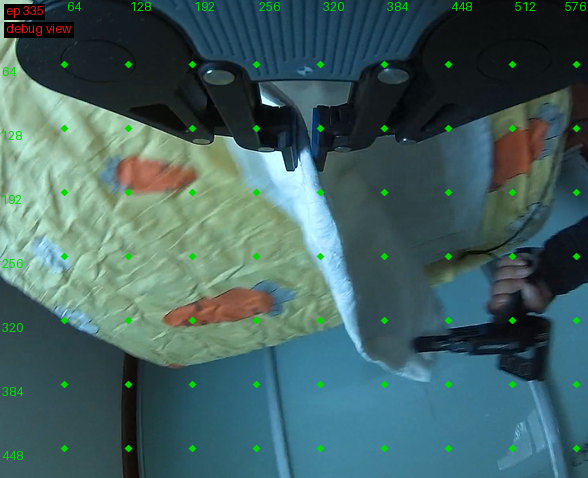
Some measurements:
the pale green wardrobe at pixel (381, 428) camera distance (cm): 68.4
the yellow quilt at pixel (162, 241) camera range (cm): 33.6
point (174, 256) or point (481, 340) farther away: point (174, 256)
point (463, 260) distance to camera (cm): 44.8
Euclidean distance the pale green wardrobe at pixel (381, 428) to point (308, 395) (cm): 25.2
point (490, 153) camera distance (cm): 27.5
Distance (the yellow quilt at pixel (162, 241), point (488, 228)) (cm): 46.2
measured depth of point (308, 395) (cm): 83.8
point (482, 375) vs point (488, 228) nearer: point (488, 228)
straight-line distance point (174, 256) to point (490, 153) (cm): 40.3
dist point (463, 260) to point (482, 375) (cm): 44.6
